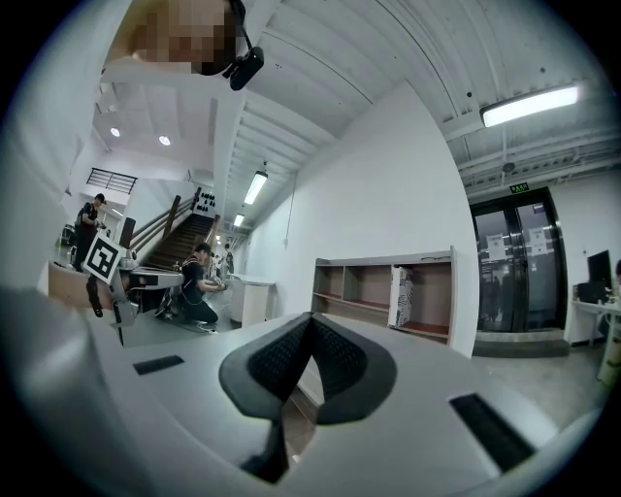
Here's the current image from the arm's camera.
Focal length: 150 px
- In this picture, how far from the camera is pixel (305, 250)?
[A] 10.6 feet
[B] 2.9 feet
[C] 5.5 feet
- C
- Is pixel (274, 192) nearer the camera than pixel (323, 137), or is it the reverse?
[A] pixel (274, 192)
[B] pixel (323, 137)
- B
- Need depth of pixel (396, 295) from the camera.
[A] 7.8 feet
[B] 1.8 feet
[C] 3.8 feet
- B
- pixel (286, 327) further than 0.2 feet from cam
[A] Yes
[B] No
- A
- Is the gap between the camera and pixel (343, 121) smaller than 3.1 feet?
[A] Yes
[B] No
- B
